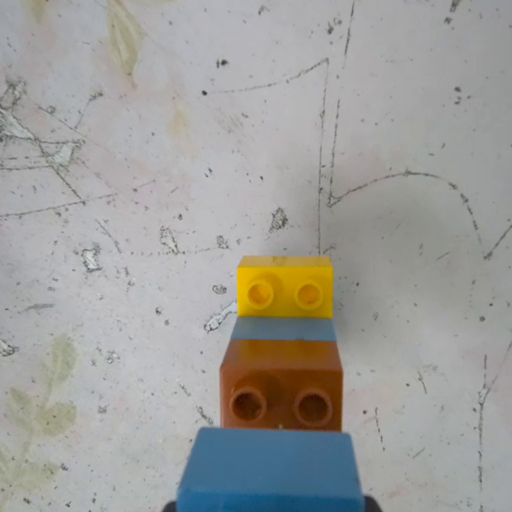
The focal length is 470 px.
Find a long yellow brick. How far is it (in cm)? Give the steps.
Location: (284, 288)
Opposite edges: (237, 287), (333, 288)
Size in the image = sqrt((333 - 237)^2 + (288 - 287)^2) = 96 px
Physical size: about 3.2 cm
Depth = focal length * physical size / size in the image = 470 * 3.2 / 96 = 15.7 cm
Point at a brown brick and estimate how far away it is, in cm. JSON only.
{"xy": [281, 393], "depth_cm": 12.0}
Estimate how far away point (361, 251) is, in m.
0.208
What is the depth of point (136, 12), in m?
0.196
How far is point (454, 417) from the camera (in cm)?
22.0
